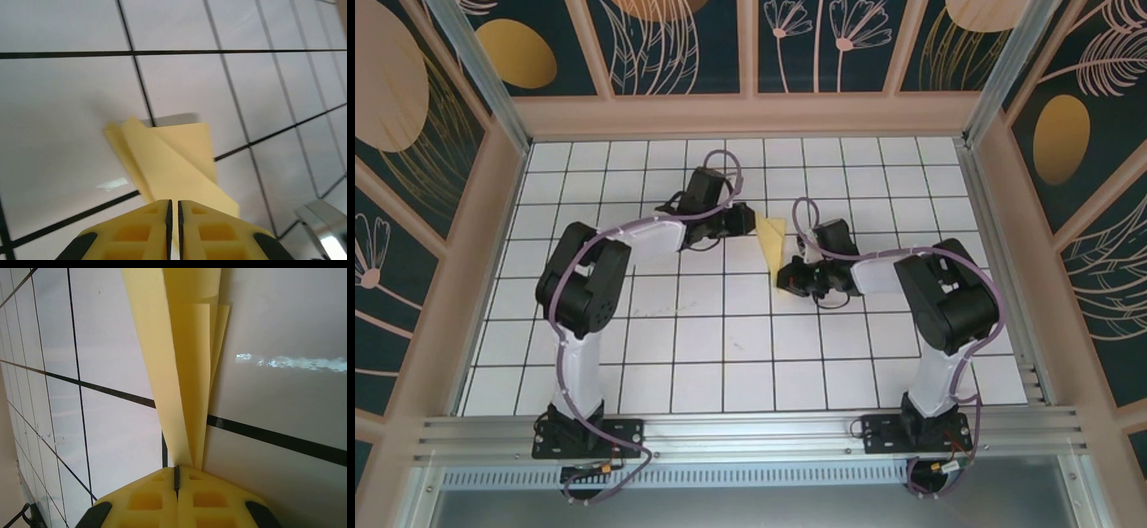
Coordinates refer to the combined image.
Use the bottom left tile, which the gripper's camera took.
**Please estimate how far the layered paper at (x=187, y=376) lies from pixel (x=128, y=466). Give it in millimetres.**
83 millimetres

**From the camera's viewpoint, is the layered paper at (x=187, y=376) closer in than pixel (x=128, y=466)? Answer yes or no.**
Yes

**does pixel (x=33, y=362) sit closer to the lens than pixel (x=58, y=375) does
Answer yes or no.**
No

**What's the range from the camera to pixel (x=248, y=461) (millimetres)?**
71 millimetres

